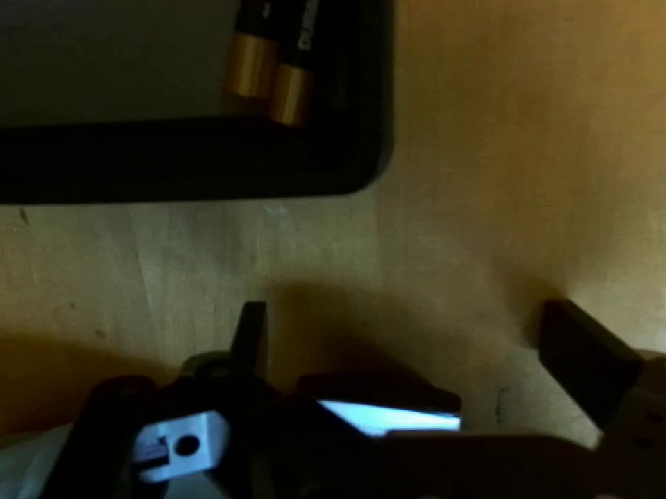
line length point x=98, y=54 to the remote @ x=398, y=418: 147 mm
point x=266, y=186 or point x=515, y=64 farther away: point x=515, y=64
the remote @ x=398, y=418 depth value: 152 mm
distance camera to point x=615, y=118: 136 mm
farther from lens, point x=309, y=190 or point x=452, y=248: point x=452, y=248
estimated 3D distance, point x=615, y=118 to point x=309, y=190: 85 mm
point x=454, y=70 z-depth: 140 mm
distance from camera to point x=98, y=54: 159 mm
